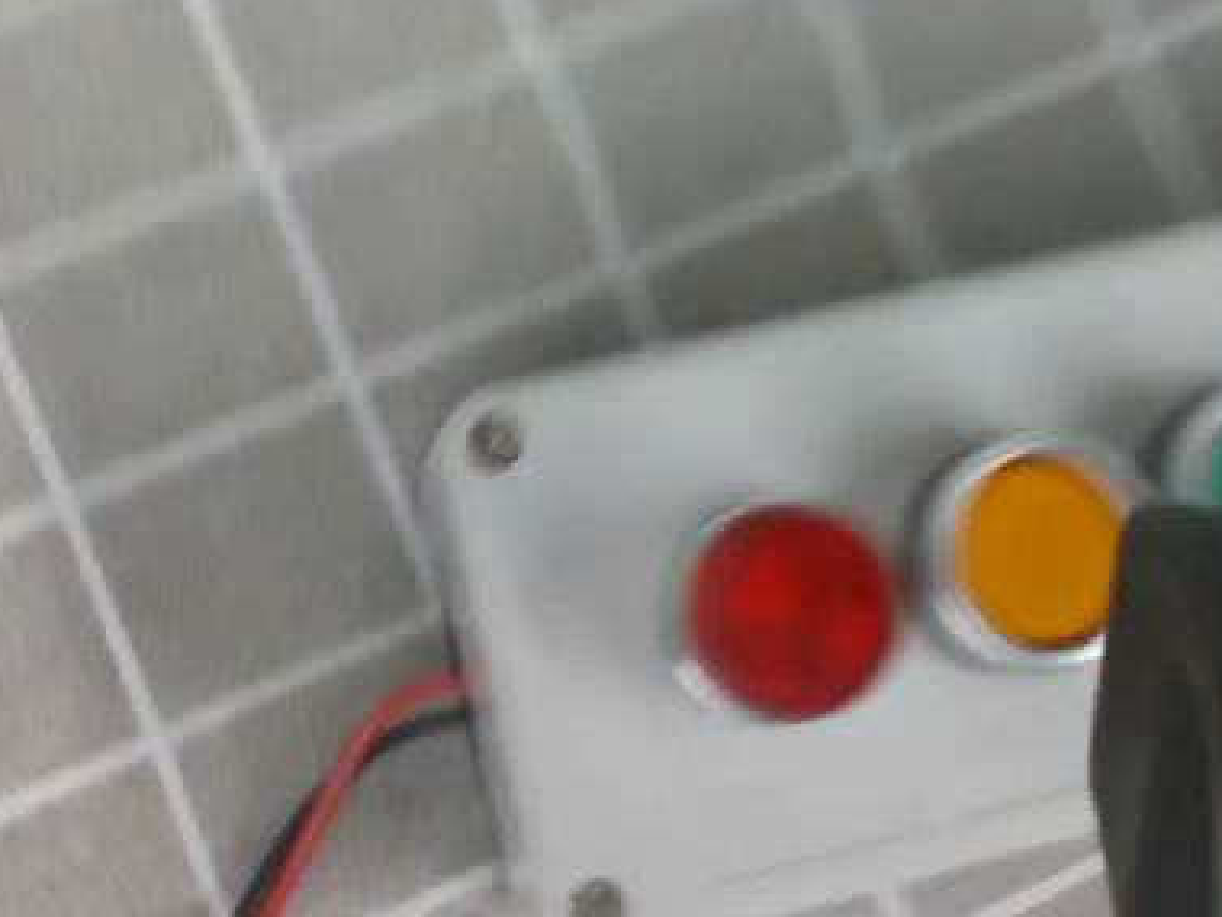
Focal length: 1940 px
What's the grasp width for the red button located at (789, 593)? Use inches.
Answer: 1.0in.
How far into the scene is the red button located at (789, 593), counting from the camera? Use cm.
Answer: 22.5cm.
